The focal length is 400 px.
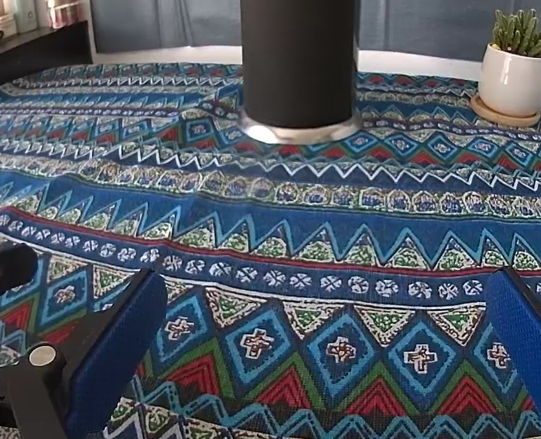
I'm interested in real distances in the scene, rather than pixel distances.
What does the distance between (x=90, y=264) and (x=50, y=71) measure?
576 millimetres

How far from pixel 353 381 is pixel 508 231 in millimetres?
146

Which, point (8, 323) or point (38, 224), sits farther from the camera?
point (38, 224)

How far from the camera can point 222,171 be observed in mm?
294

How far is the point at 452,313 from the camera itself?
17.4 cm

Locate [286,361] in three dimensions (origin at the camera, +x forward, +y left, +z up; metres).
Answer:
(0.164, -0.005, -0.061)

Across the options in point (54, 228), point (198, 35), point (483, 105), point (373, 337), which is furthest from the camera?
point (198, 35)

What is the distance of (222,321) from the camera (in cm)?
18.3

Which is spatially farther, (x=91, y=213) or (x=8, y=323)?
(x=91, y=213)

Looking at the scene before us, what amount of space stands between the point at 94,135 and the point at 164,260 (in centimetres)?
21.9

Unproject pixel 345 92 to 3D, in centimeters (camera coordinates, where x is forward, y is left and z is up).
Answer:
(32.6, -6.4, 10.9)

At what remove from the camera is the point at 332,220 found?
0.799 ft

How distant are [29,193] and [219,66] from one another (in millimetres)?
345

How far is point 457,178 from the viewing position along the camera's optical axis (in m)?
0.267

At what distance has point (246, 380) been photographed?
157 millimetres

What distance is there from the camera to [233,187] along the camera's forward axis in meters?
0.278

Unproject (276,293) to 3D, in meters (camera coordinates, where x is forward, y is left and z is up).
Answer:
(0.197, -0.002, -0.037)

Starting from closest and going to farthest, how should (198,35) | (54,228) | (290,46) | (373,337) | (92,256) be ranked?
1. (373,337)
2. (92,256)
3. (54,228)
4. (290,46)
5. (198,35)

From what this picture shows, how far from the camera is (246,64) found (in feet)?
1.079

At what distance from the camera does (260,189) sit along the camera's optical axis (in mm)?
274

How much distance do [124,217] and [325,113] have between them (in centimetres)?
18.4

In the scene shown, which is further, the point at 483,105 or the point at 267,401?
the point at 483,105

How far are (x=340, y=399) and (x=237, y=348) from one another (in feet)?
0.164
